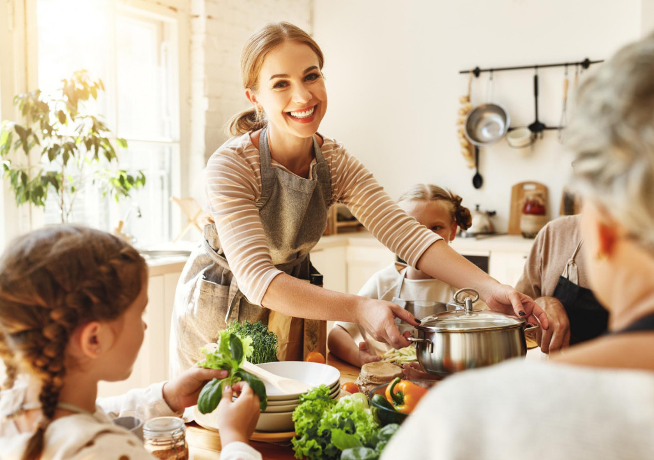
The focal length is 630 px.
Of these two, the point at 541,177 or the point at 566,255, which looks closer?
the point at 566,255

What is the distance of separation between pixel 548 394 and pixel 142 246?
3.49 meters

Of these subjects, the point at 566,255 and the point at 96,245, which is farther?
the point at 566,255

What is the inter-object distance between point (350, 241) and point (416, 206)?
6.70 ft

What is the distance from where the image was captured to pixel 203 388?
111 cm

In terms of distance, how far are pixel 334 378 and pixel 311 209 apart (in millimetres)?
629

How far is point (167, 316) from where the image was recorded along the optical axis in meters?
3.15

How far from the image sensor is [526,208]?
405 centimetres

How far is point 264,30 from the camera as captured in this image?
1716mm

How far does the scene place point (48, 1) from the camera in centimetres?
325

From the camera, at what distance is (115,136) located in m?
3.56

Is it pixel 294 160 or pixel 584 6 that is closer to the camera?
pixel 294 160

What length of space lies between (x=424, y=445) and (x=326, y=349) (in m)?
1.28

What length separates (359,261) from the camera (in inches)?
168

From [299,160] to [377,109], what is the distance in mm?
3109

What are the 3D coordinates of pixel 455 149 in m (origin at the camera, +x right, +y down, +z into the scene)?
(0.91, -0.57, 4.47)

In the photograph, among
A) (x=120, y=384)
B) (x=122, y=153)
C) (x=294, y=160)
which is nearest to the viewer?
(x=294, y=160)

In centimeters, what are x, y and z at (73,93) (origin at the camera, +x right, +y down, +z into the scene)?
(-115, -62, 286)

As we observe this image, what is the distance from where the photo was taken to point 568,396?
50cm

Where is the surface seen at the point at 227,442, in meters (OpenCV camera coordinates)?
(-0.16, 0.34, 1.01)

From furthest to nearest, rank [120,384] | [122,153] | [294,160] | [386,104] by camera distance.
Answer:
[386,104]
[122,153]
[120,384]
[294,160]

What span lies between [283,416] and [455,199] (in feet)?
4.67

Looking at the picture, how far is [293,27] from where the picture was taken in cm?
172
